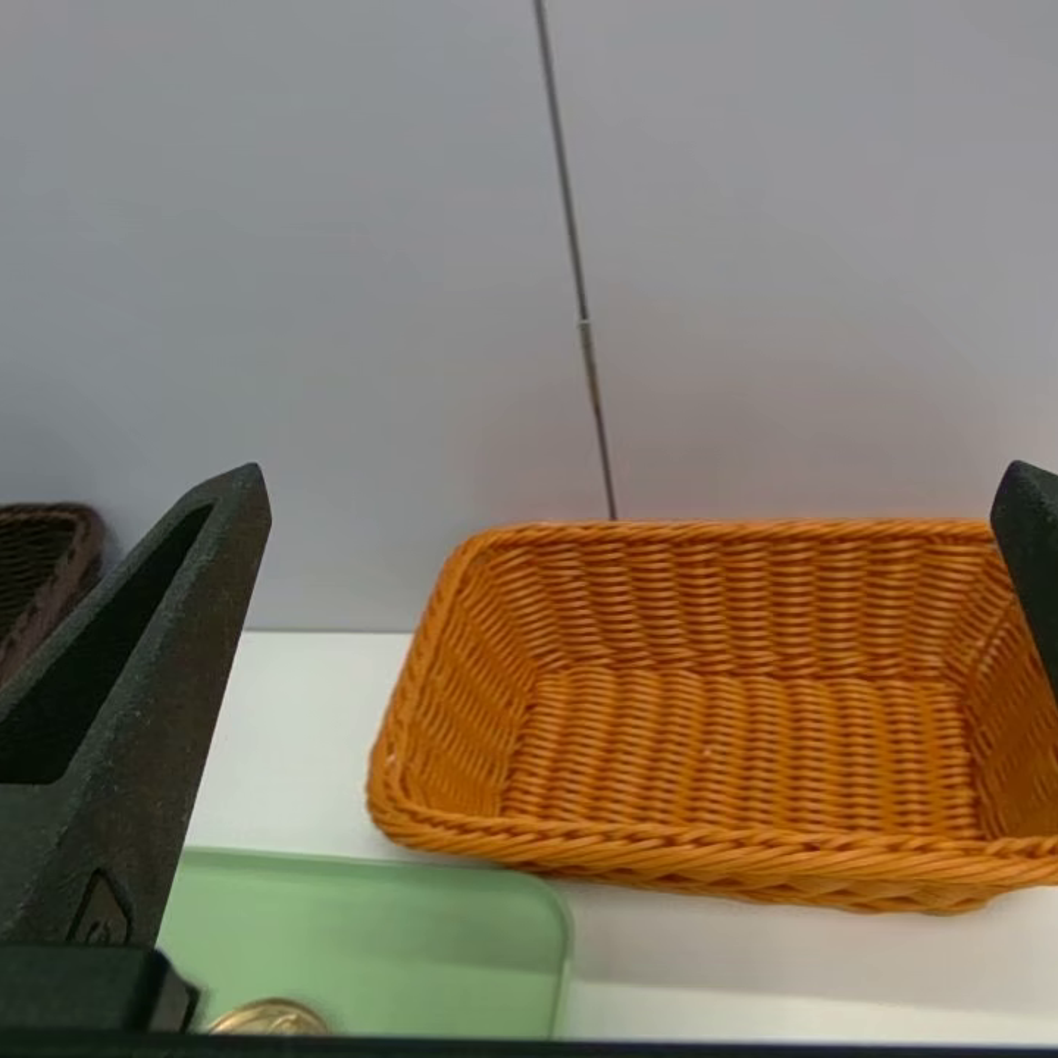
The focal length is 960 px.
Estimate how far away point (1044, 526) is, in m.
0.108
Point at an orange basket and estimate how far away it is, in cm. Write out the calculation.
Position in the image: (723, 707)
Edge pixels: (738, 523), (738, 898)
Size in pixels = 898 - 523 = 375 px
True size ≈ 18.1 cm
Depth = focal length * true size / size in pixels = 960 * 18.1 / 375 = 46.3 cm
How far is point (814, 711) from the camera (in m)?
0.495
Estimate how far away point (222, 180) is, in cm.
43.1
